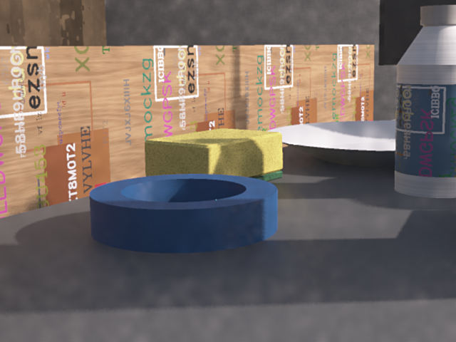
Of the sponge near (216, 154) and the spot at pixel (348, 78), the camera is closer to the sponge near (216, 154).
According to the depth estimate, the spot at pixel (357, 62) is 1.867 m from the camera.
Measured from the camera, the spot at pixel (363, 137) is 0.819 m away.
